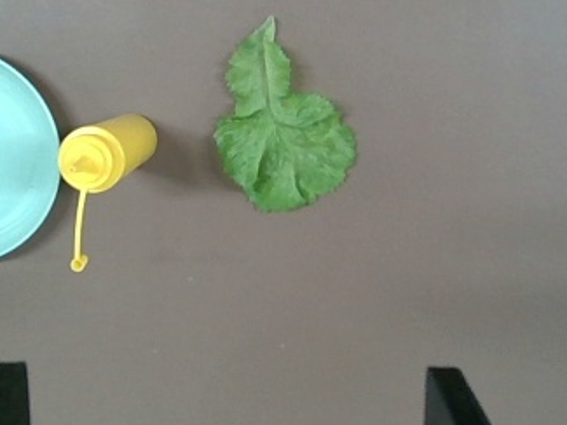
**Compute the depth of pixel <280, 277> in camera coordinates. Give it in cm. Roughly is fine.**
64cm

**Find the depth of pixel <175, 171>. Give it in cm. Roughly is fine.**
62cm

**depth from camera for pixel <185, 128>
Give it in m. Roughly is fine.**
0.61m

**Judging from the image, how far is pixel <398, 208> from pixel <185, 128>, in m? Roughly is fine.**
0.21m

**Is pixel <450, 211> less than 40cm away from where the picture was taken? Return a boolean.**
false

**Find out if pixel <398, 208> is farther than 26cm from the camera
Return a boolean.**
true

